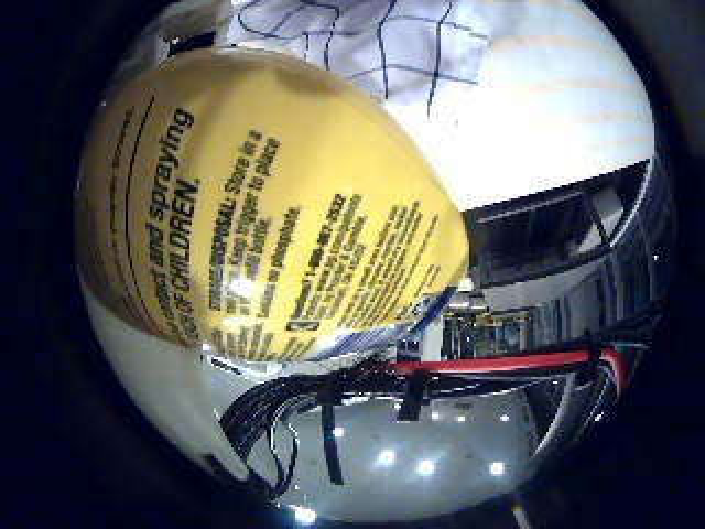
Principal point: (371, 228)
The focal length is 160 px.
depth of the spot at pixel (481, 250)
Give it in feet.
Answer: 6.2 feet
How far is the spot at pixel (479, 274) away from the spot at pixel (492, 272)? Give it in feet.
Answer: 0.8 feet
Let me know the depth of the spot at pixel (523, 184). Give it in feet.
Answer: 0.8 feet
